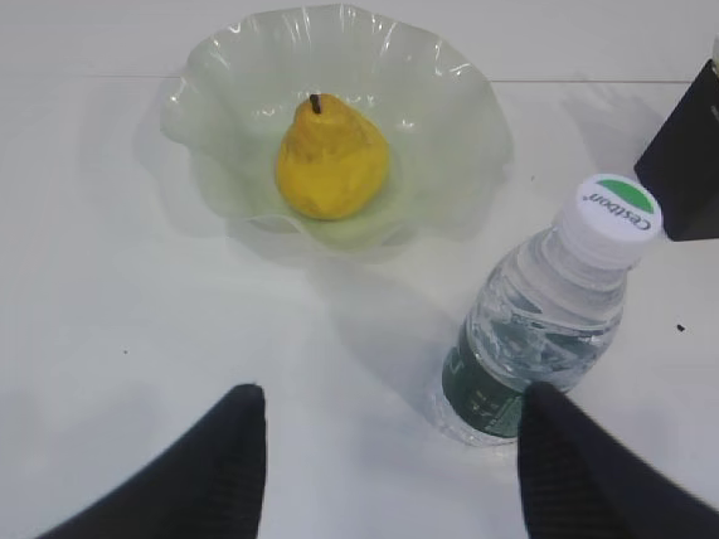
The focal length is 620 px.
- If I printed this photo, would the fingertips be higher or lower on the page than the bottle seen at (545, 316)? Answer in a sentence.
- The fingertips are lower in the photo.
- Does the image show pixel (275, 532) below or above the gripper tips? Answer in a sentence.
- Pixel (275, 532) appears below the gripper tips in the image.
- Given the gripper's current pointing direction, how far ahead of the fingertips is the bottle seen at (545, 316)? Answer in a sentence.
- Along the tool axis, the bottle seen at (545, 316) sits beyond the tool tip by 12.0 centimetres.
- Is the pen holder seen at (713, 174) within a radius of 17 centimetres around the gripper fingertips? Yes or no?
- No.
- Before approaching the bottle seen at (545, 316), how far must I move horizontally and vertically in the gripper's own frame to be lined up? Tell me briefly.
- You'd move 6.0 centimetres right and 3.0 centimetres down.
